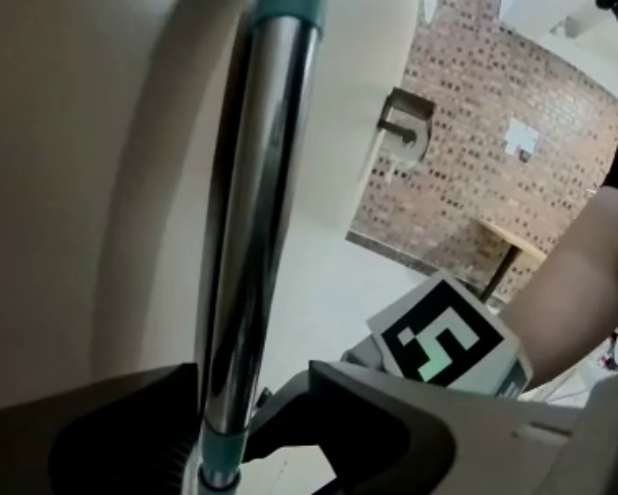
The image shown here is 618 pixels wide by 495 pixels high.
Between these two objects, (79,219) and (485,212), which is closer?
(79,219)

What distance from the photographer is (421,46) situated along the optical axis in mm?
1833

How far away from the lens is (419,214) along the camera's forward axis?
2344mm

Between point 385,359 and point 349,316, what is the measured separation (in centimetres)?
156.6

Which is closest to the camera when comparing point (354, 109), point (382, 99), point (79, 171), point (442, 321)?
point (79, 171)

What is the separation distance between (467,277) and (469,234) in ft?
1.454

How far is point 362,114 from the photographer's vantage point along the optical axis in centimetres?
33.9

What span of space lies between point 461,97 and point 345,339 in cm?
223.4

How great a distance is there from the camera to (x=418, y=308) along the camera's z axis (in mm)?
145

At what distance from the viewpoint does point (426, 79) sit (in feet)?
6.334

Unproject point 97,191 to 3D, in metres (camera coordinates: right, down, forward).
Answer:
(-0.050, -0.014, 0.045)

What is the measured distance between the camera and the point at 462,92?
1.890 m

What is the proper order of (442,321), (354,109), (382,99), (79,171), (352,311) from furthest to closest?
1. (352,311)
2. (382,99)
3. (354,109)
4. (442,321)
5. (79,171)

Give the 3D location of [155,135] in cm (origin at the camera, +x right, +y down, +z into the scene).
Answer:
(-3.9, -3.0, 5.3)

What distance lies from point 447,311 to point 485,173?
2.584m

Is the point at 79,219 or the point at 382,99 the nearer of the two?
the point at 79,219

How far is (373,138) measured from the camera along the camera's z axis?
563mm

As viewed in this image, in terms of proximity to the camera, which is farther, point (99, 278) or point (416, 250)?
point (416, 250)

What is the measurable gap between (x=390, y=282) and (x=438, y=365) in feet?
7.149

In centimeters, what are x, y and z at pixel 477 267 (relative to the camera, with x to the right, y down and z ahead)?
(170.3, 19.9, 234.7)

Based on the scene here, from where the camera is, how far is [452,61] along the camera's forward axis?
181.3 centimetres

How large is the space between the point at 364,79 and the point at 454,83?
2.393 m

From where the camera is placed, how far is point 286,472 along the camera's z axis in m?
0.588
